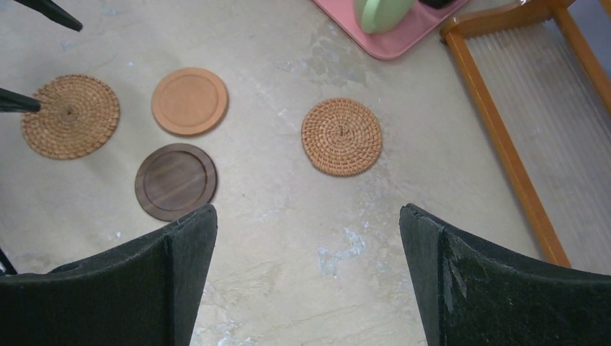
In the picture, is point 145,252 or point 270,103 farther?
point 270,103

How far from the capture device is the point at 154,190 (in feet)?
1.13

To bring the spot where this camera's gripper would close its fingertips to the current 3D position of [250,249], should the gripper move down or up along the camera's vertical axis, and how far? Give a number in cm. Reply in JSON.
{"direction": "down", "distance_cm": 6.2}

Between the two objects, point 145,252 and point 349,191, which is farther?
point 349,191

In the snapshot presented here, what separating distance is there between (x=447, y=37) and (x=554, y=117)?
0.17 metres

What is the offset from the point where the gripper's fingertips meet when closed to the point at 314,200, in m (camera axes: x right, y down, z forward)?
(0.005, 0.009, 0.208)

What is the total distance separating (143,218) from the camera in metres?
0.34

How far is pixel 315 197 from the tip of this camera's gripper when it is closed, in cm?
20.9

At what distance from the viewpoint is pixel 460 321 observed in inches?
3.57

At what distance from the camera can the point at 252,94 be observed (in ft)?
1.27

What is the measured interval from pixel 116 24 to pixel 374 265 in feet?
1.45

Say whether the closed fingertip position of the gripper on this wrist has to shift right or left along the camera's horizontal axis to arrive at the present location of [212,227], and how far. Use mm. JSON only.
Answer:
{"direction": "left", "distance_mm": 44}

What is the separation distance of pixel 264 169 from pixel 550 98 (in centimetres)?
38.6

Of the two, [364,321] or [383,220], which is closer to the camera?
[364,321]

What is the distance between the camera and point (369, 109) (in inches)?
15.35

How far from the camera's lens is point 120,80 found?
382mm

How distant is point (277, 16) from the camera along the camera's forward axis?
421 millimetres

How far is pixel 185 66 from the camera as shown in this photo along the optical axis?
39.2 centimetres

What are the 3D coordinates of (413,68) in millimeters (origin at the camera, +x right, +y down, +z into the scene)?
(135, -146, 413)

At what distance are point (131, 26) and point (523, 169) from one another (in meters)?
0.52

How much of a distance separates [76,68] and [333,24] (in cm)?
33.2

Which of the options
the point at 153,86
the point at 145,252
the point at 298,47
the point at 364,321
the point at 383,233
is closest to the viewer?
the point at 145,252

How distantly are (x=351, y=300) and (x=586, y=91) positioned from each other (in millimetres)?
418

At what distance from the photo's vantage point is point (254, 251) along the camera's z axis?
339 mm

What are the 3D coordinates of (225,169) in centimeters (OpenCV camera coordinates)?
(-9.8, -1.1, 36.1)

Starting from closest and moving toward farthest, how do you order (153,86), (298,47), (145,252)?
(145,252) → (153,86) → (298,47)

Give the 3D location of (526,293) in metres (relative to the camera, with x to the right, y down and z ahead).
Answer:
(0.044, 0.023, 0.063)
